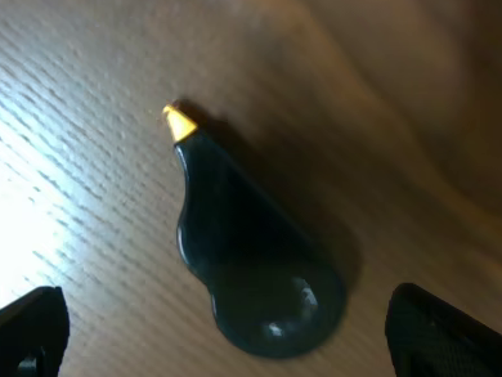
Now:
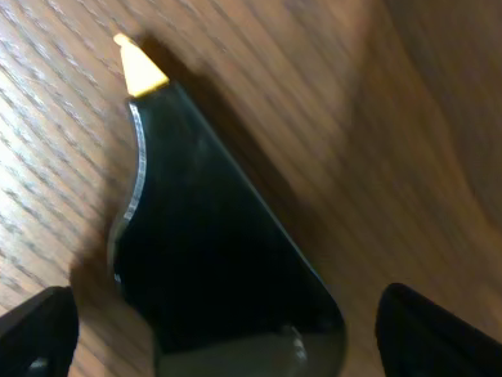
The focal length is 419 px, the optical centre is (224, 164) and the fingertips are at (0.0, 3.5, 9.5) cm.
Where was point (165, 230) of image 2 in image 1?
[205, 225]
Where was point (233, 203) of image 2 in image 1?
[249, 204]
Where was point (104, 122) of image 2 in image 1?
[165, 159]
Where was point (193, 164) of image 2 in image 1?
[218, 180]
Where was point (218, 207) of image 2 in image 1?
[239, 208]
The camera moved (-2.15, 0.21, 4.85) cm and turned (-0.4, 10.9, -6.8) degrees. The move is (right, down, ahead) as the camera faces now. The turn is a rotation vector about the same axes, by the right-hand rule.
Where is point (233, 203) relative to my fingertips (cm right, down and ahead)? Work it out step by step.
Same point in image 1: (249, 204)
Lens distortion: small
With the camera's turn undone = (249, 204) rotated by (0.4, -10.9, 6.8) degrees = (164, 199)
Shift in x = 164 - 233 = -69 px
Pixels from centre = 164 - 224 = -60 px
Depth = (focal length · move right - pixels from centre · move ahead) / shift = (419 · (-2.15) - (-60) · 4.85) / (-69) = (-900.85 - (-291)) / (-69) = -609.85 / (-69) = 8.8 cm
Right of the camera = (x - centre x) · depth / focal length = (233 - 224) · 8.8 / 419 = 0.2 cm
Down from the camera = (y - centre y) · depth / focal length = (203 - 164) · 8.8 / 419 = 0.8 cm
Offset = (right, down, depth) - fingertips = (0.2, 0.8, 8.8) - (0.0, 3.5, 9.5) = (0.2, -2.7, -0.7) cm
Between the fingers? no
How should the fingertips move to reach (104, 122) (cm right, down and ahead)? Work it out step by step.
Same point in image 1: (165, 159)
Lens distortion: small
With the camera's turn undone = (165, 159) rotated by (0.4, -10.9, 6.8) degrees = (82, 144)
Shift in x = 82 - 104 = -22 px
Pixels from centre = 82 - 224 = -142 px
Depth = (focal length · move right - pixels from centre · move ahead) / shift = (419 · (-2.15) - (-142) · 4.85) / (-22) = (-900.85 - (-688.7)) / (-22) = -212.15 / (-22) = 9.6 cm
Right of the camera = (x - centre x) · depth / focal length = (104 - 224) · 9.6 / 419 = -2.7 cm
Down from the camera = (y - centre y) · depth / focal length = (122 - 164) · 9.6 / 419 = -1.0 cm
Offset = (right, down, depth) - fingertips = (-2.7, -1.0, 9.6) - (0.0, 3.5, 9.5) = (-2.7, -4.5, 0.1) cm
Between the fingers? no
